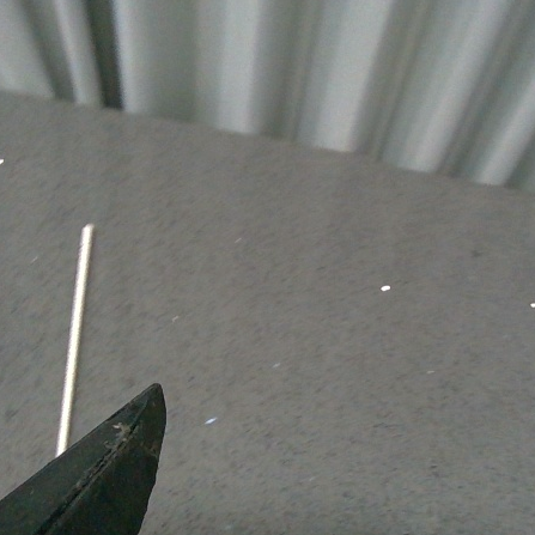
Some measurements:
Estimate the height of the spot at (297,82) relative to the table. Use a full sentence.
The spot at (297,82) is 0.051 metres above the table.

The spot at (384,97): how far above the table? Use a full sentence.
Measured up from the table, the spot at (384,97) is at 0.066 metres.

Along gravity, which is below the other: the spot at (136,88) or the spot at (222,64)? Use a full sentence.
Of the spot at (136,88) and the spot at (222,64), the spot at (136,88) is lower.

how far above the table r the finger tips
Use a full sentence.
The tool tip's height over the table is 0.233 metres.

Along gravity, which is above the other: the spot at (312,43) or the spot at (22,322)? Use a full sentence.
Of the spot at (312,43) and the spot at (22,322), the spot at (312,43) is higher.

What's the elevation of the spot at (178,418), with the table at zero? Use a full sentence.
Measured up from the table, the spot at (178,418) is at 0.000 metres.

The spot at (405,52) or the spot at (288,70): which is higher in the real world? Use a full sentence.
The one that's higher is the spot at (405,52).

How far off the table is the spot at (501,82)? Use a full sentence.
Relative to the table, the height of the spot at (501,82) is 0.110 metres.

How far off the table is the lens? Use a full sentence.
The lens's height over the table is 0.319 metres.

